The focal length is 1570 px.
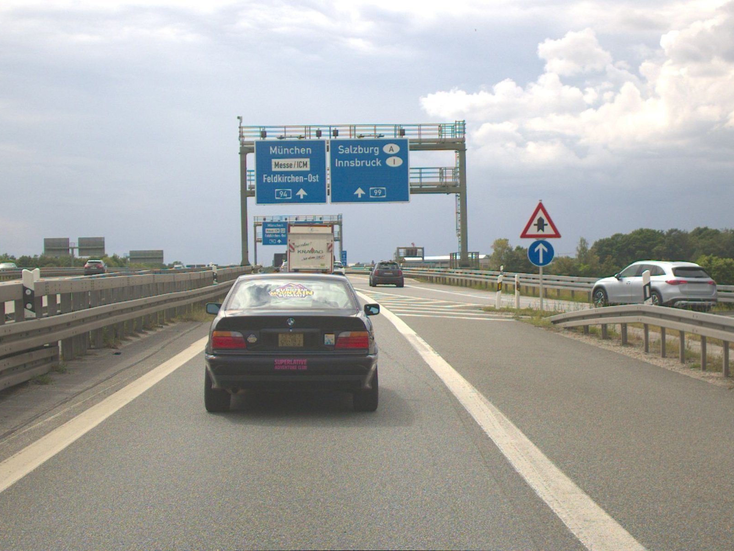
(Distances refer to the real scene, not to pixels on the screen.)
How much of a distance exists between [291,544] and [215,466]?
9.95 feet

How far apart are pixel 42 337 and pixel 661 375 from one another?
26.0 ft

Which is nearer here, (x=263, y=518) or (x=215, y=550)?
(x=215, y=550)

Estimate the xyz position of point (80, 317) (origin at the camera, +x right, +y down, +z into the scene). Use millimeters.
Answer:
(-3582, 519, 19658)

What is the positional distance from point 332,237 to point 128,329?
4685 centimetres

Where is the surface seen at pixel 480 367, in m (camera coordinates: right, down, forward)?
(1.52, 1.23, 21.24)

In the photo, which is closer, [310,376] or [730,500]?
[730,500]

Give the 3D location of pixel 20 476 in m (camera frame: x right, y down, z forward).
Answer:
(-2.39, 1.38, 10.82)

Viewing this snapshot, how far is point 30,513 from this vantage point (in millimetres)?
9273

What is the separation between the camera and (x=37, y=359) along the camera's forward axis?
57.2 feet

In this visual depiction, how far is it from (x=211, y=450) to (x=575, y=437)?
314 cm

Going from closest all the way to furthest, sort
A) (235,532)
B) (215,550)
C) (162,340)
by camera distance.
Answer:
1. (215,550)
2. (235,532)
3. (162,340)

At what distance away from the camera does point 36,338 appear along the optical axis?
679 inches

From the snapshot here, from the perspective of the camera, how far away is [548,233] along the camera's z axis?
1728 inches

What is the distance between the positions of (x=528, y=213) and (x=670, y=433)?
99.1ft

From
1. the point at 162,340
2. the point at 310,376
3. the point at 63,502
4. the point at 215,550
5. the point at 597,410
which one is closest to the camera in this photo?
the point at 215,550

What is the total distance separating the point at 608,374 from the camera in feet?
66.7

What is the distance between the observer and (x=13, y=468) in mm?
11281

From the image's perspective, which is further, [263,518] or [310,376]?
[310,376]

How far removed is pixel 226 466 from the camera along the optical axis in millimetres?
11326

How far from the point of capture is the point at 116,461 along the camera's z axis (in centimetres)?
1164

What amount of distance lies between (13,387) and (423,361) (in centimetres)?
842

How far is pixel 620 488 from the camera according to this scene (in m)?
10.4
